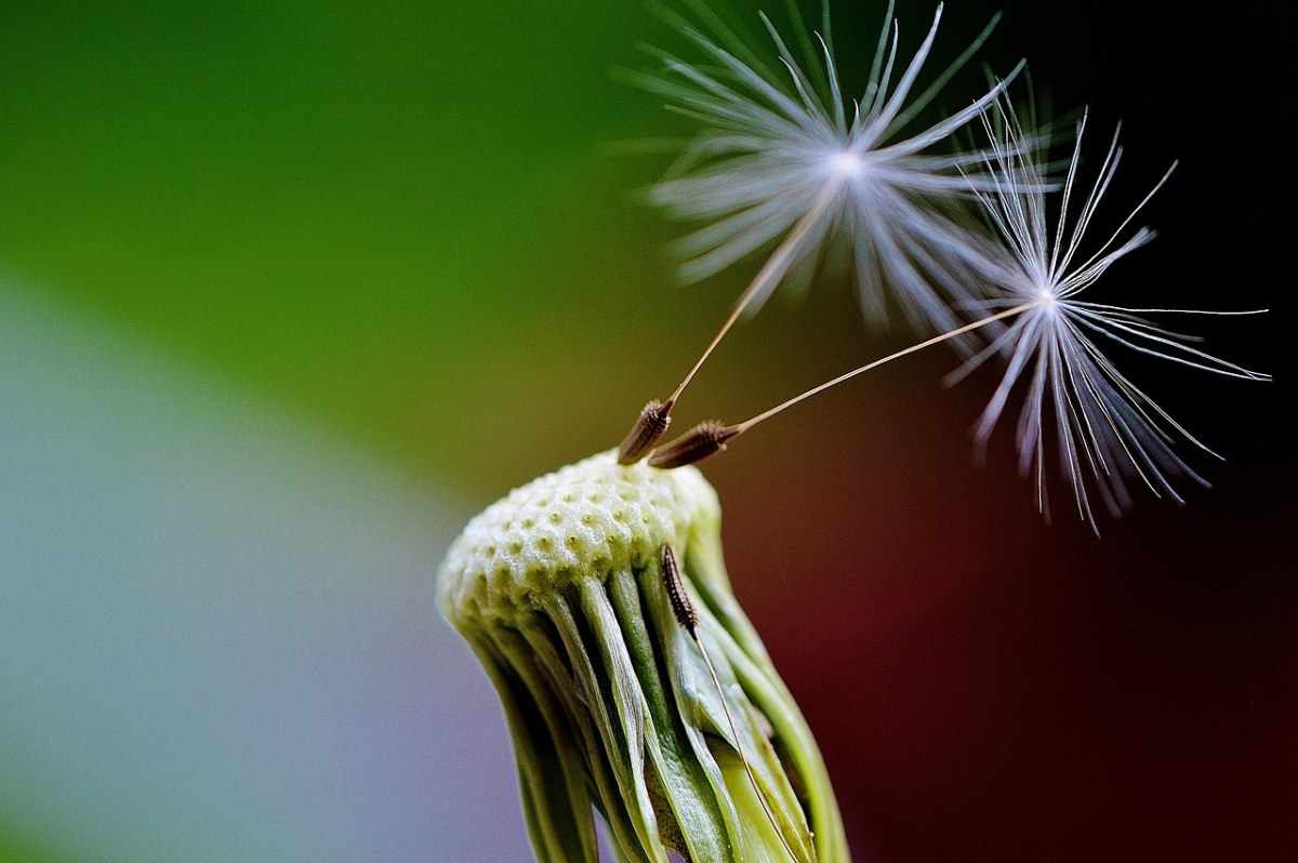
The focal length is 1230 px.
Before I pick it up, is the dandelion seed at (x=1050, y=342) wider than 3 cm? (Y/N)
N
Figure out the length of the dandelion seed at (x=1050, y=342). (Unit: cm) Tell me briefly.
Around 2.0 cm, longest side.
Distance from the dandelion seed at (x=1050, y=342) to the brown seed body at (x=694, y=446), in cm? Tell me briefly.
Estimated: 1.3 cm.
